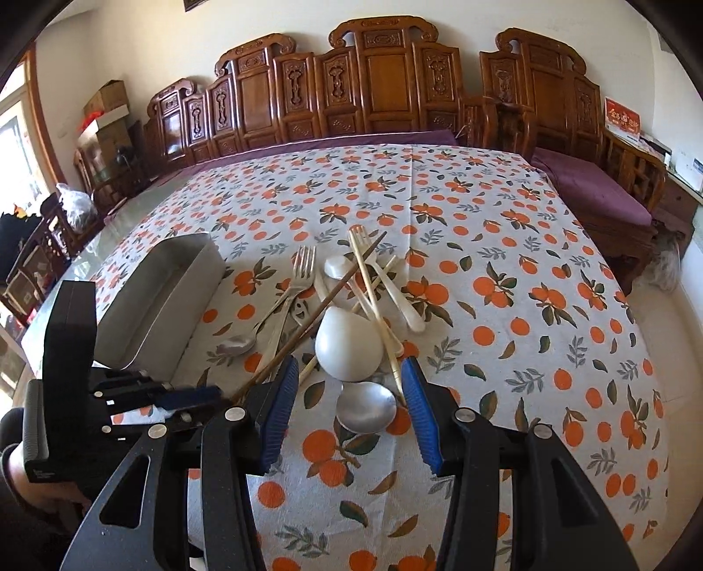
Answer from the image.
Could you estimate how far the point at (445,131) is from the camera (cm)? It's 101.0 centimetres away.
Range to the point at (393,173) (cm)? Maybe 47.2 centimetres.
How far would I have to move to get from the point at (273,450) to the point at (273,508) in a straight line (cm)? Best guess: 12.7 centimetres.
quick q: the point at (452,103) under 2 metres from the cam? Yes.
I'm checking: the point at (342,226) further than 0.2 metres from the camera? Yes.
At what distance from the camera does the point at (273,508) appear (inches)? The camera is 5.6 inches from the point at (273,508).
